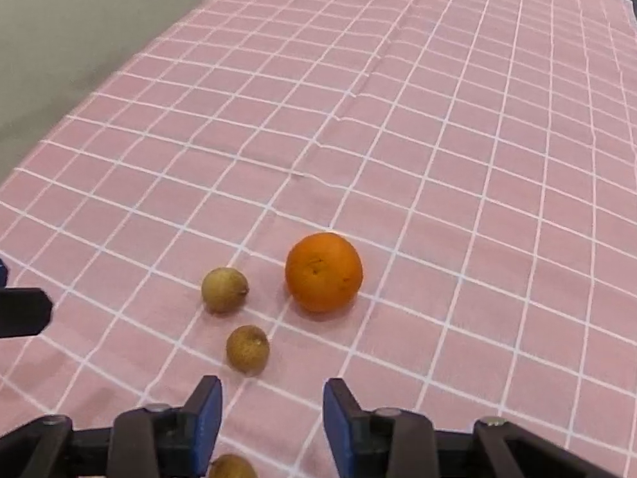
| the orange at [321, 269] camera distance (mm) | 261 |
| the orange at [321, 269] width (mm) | 43 |
